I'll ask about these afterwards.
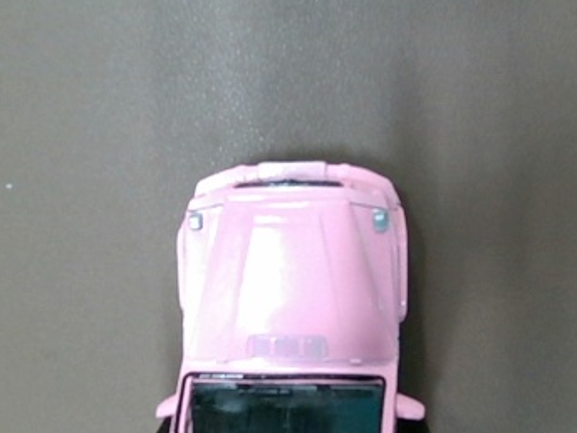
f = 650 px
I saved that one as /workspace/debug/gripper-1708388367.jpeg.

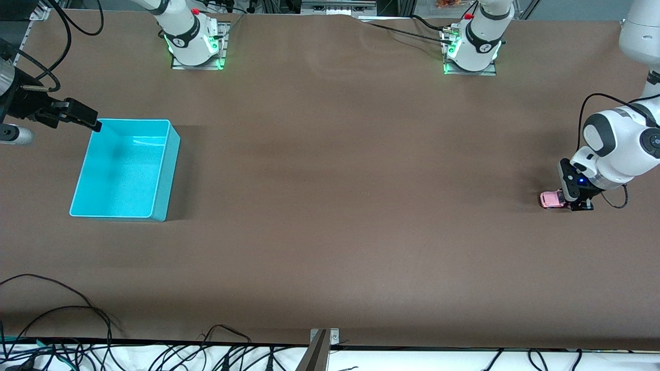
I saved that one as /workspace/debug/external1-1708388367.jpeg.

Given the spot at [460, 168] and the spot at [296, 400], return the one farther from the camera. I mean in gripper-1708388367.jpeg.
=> spot at [460, 168]
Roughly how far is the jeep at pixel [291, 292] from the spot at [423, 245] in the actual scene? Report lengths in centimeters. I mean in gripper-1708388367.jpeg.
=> 4.4
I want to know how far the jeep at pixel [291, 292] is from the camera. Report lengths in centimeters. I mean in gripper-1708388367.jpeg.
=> 13.4
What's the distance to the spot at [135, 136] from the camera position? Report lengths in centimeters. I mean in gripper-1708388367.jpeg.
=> 16.7
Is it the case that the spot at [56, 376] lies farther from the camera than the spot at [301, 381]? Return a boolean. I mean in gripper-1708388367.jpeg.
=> True
